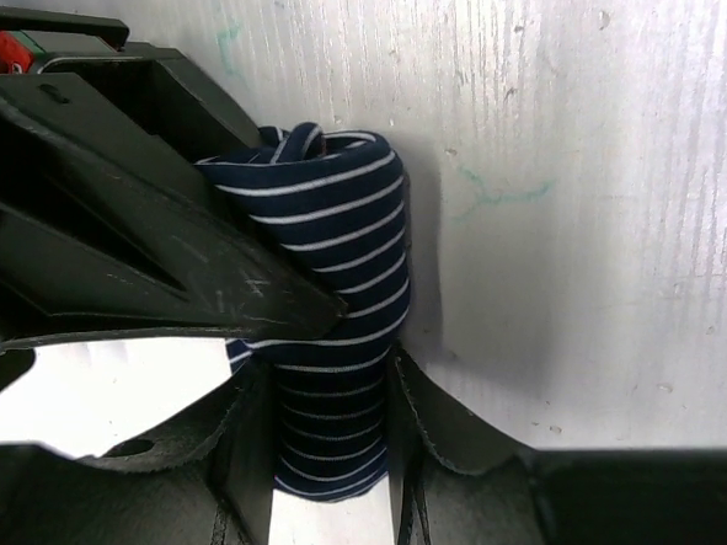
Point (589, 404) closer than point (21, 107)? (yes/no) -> no
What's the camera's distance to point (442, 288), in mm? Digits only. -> 140
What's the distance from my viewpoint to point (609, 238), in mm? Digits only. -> 116
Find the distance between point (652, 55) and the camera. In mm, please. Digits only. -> 100
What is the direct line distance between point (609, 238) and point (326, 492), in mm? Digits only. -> 102
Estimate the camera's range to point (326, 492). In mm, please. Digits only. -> 136
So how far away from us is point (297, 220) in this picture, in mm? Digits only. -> 106
